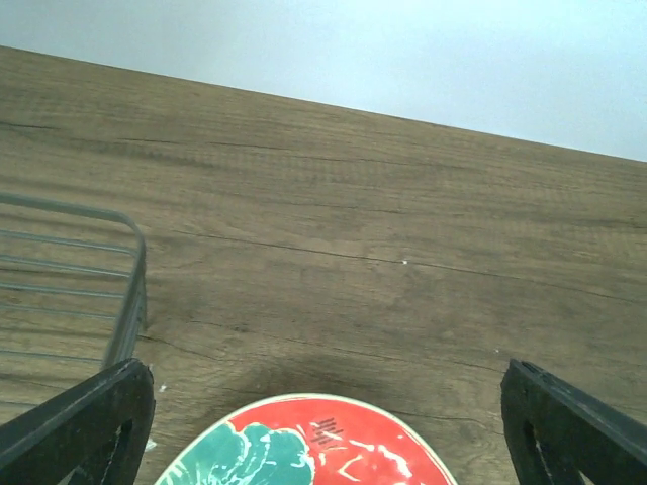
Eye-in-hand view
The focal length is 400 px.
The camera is 31.0 cm above the table.
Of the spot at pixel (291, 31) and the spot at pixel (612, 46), the spot at pixel (612, 46) is higher.
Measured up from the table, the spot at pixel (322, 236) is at 0.0 cm.
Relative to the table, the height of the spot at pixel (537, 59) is 9.4 cm.
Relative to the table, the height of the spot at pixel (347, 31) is 8.4 cm.
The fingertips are 21.0 cm off the table.
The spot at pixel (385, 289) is 0.0 cm above the table.
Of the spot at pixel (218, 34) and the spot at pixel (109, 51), the spot at pixel (218, 34) is higher.
